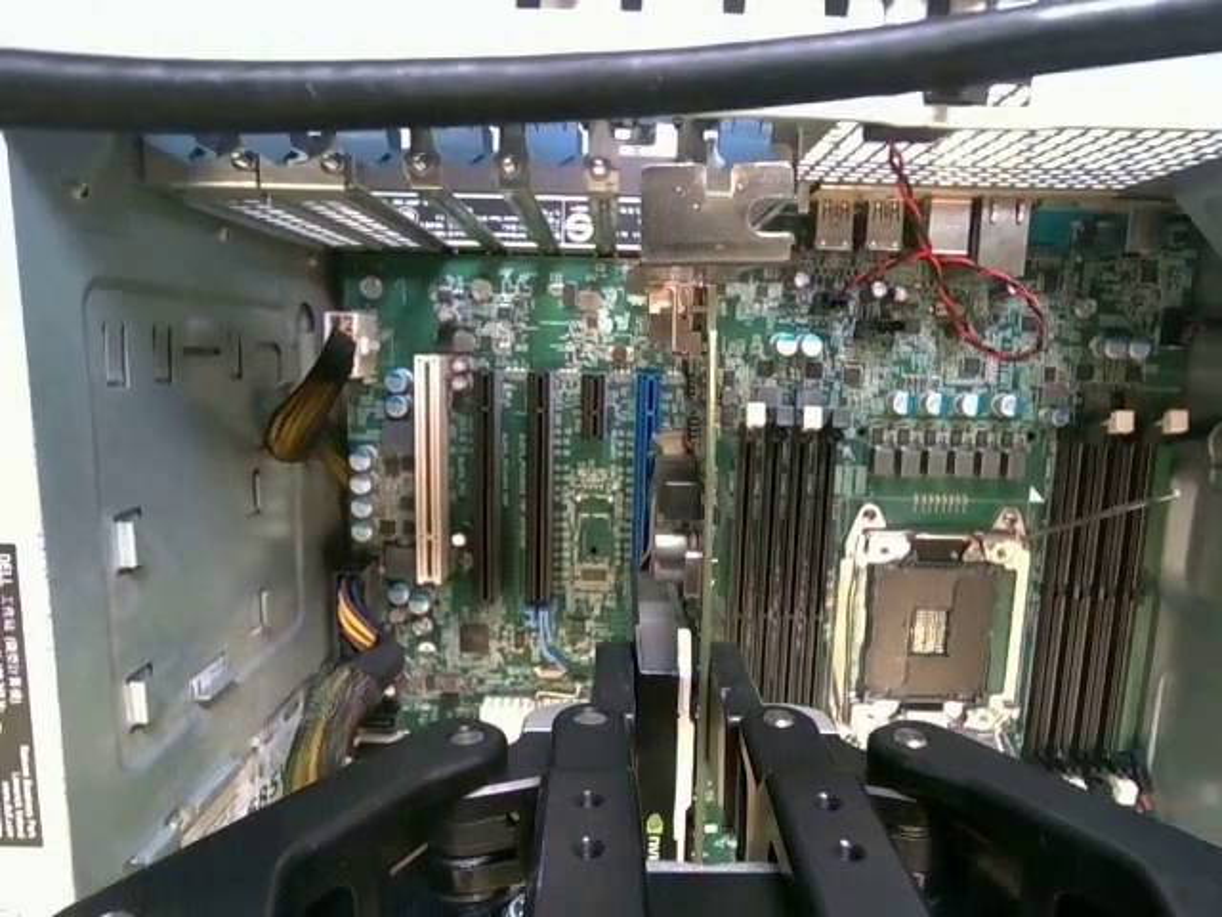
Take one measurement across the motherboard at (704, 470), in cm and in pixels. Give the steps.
Physical size ≈ 31.4 cm
Edges: (350, 454), (1161, 492)
Apparent size = √((1161 − 350)² + (492 − 454)²) = 812 px
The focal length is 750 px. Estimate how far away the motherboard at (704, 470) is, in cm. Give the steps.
Depth = focal length × physical size ÷ apparent size = 750 × 31.4 ÷ 812 = 29.0 cm
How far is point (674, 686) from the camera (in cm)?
13.5
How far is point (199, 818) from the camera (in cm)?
20.5
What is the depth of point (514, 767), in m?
0.104
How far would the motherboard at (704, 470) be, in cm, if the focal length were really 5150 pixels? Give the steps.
Depth = focal length × physical size ÷ apparent size = 5150 × 31.4 ÷ 812 = 199.2 cm
